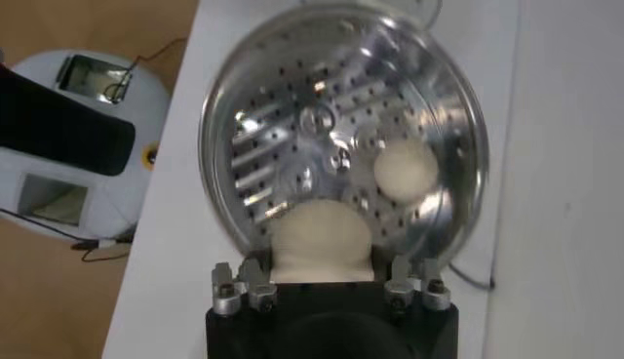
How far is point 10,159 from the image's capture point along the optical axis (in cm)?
90.2

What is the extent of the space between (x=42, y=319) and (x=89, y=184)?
54.7cm

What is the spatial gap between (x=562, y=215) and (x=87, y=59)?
1.280 meters

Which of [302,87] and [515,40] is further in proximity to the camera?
[515,40]

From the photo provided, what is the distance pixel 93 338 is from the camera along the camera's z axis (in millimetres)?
1100

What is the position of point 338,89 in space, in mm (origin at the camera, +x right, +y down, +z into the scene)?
(30, -118, 396)

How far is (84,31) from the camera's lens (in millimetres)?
1170

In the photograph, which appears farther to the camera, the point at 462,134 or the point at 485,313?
the point at 485,313

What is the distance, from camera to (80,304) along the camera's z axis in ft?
3.628

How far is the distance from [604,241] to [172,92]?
1.271 m

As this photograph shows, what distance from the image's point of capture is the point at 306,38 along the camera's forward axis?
0.374 meters

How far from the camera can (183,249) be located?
0.489m

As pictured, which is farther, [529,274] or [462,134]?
[529,274]

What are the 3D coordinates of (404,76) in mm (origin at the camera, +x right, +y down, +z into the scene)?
(110, -133, 393)

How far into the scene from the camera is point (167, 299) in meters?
0.476

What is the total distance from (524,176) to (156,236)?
2.055 feet

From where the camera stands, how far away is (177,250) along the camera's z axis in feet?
1.600

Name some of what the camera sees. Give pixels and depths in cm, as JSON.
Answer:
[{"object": "steamer", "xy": [293, 127], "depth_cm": 38.4}]
